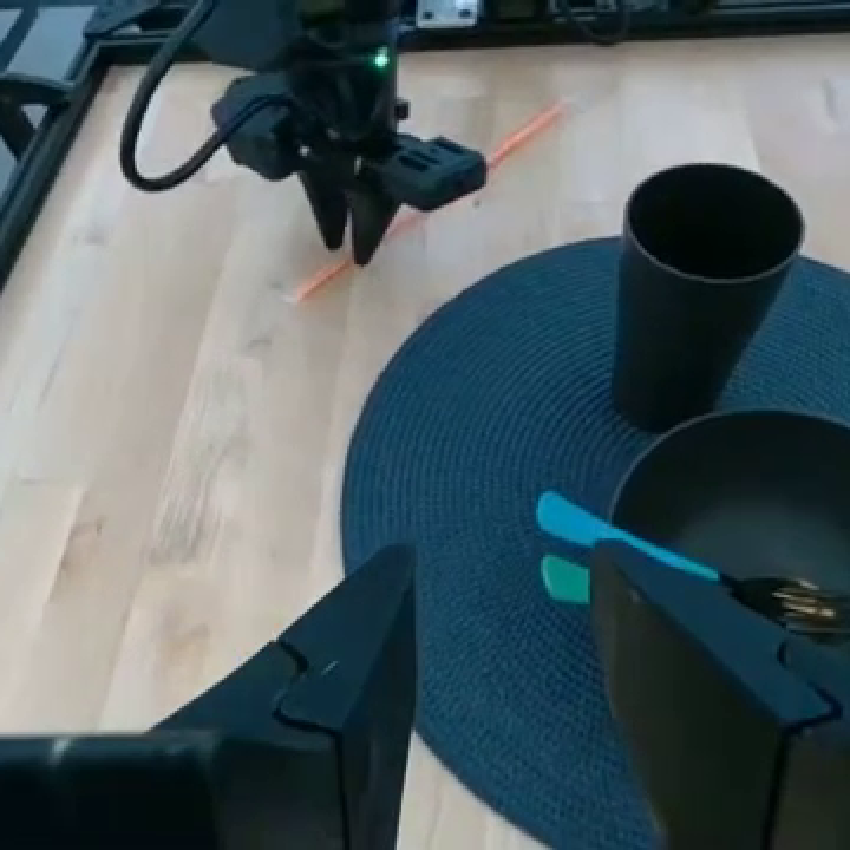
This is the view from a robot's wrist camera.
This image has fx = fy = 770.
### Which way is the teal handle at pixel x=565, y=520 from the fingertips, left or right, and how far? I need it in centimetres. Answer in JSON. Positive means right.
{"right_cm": 4.5}

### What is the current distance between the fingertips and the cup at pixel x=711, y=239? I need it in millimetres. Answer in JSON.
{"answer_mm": 316}

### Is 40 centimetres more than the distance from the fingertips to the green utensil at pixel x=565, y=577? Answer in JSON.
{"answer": true}

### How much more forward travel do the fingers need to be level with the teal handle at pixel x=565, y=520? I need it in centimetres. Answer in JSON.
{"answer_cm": 18.0}

